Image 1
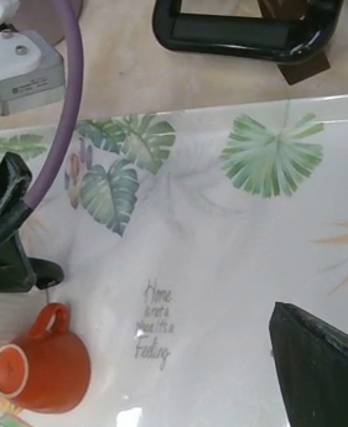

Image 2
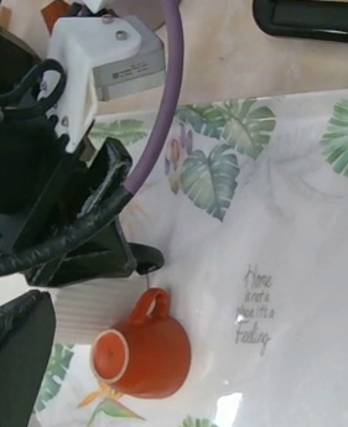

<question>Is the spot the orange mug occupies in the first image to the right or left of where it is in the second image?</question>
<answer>left</answer>
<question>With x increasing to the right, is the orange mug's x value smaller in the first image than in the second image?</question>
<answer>yes</answer>
